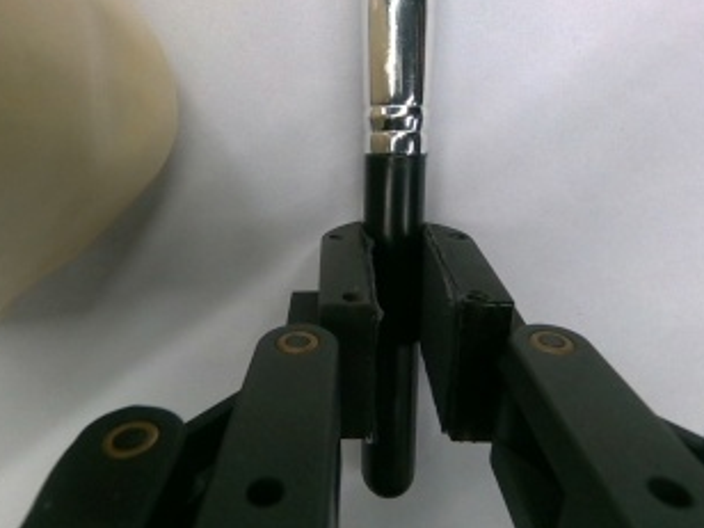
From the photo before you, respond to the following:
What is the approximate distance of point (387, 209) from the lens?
0.087 meters

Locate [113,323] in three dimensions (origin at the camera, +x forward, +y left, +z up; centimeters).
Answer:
(11.2, 5.5, -1.4)

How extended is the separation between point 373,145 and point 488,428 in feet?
0.167

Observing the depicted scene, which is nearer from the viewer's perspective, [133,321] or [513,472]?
[513,472]

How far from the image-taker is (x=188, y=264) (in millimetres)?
109

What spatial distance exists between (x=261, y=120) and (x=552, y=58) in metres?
0.061

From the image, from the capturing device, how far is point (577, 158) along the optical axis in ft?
0.346

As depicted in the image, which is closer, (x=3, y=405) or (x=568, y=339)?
(x=568, y=339)

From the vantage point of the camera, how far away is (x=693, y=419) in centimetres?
11.8

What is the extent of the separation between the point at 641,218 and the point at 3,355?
0.483ft

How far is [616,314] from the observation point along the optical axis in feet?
0.369

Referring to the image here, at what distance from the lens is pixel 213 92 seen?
0.102 meters

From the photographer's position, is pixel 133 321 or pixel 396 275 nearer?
pixel 396 275

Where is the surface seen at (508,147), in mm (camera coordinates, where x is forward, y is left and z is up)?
(105, -33, 25)

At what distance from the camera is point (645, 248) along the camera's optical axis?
0.110m

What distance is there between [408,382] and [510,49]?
0.231 ft

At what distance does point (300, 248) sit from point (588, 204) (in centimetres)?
6.3

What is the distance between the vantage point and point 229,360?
0.114m

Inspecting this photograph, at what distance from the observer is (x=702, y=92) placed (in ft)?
0.338

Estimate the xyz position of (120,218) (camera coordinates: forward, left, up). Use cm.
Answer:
(10.6, 5.0, 1.0)

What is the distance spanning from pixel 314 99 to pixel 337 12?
1.8cm
